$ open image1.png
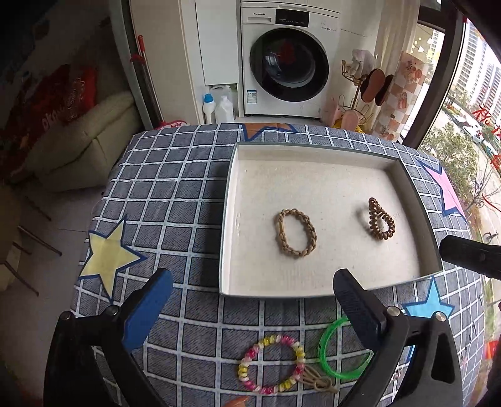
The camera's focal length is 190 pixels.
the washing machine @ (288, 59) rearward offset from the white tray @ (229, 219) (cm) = 63
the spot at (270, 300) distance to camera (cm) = 19
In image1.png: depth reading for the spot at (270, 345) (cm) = 17
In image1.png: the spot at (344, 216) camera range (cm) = 24
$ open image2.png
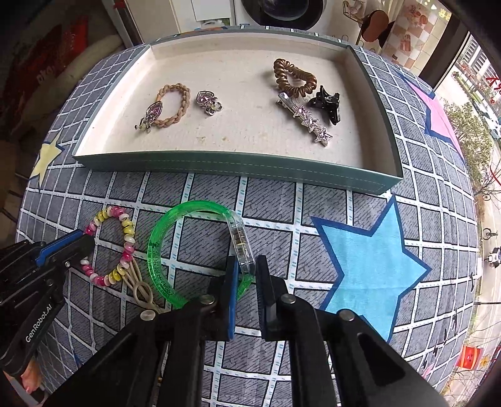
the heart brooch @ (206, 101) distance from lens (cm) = 16
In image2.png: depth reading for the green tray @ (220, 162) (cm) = 13
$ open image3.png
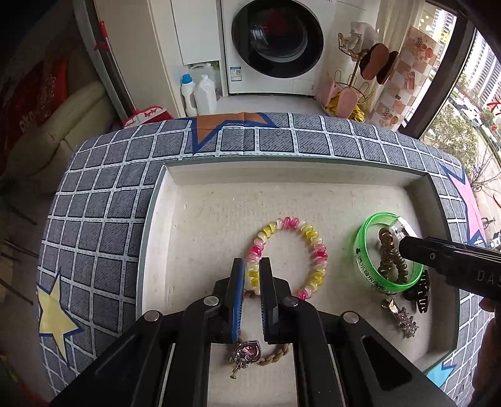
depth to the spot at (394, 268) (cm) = 13
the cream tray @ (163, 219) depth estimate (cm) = 15
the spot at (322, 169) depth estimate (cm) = 17
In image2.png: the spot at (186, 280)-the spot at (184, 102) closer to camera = spot at (186, 280)
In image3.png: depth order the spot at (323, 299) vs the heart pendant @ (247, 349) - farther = spot at (323, 299)
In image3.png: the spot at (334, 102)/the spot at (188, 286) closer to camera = spot at (188, 286)
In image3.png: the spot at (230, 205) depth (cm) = 17
